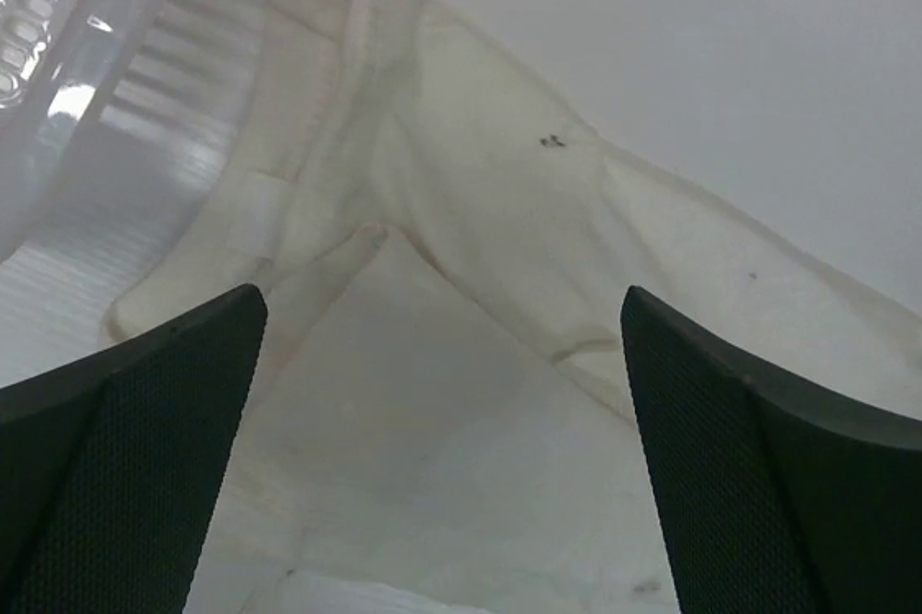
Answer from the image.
find the forward offset of the cloth at [443, 237] from the fingertips along the gripper's axis
In inches, please.
3.3 inches forward.

